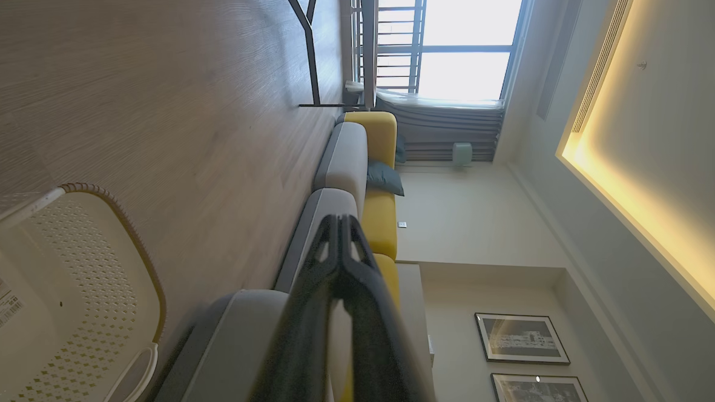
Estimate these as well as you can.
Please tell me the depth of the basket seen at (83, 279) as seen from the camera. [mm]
439 mm
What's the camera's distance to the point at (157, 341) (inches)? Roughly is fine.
18 in
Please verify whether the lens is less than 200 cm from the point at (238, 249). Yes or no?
yes
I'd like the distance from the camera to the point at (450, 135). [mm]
3645 mm
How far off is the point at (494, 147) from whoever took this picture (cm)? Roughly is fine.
367 cm
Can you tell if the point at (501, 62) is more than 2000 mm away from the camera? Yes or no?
yes
